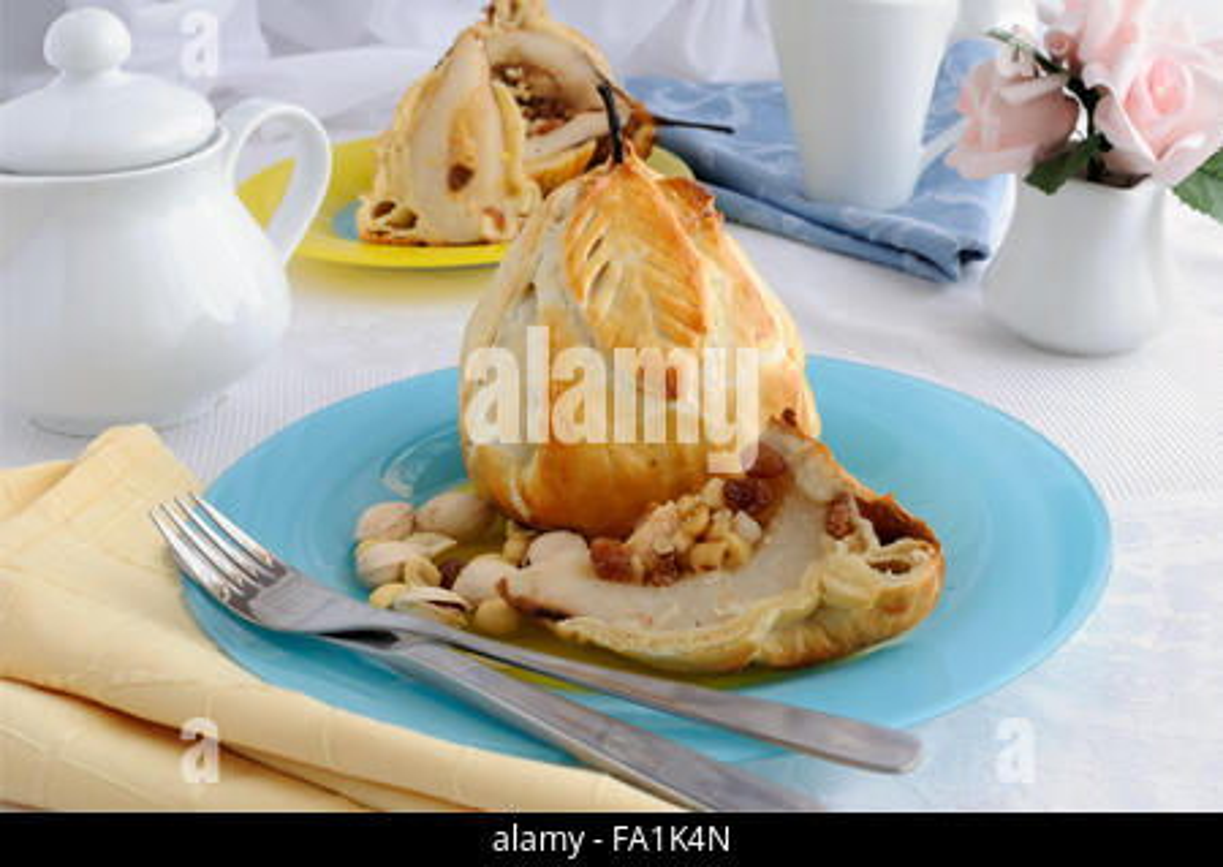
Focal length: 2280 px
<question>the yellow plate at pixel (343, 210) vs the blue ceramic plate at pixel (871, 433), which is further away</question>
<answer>Ranking the yellow plate at pixel (343, 210) and the blue ceramic plate at pixel (871, 433) by depth, the farther comes out as the yellow plate.</answer>
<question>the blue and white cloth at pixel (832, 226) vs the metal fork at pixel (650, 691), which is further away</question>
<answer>Ranking the blue and white cloth at pixel (832, 226) and the metal fork at pixel (650, 691) by depth, the farther comes out as the blue and white cloth.</answer>
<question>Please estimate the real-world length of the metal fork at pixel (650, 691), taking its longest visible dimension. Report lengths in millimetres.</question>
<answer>The real-world length of the metal fork at pixel (650, 691) comes to approximately 172 mm.</answer>
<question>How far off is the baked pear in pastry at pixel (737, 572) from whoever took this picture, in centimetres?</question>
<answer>In camera coordinates, the baked pear in pastry at pixel (737, 572) has a depth of 55.4 cm.</answer>
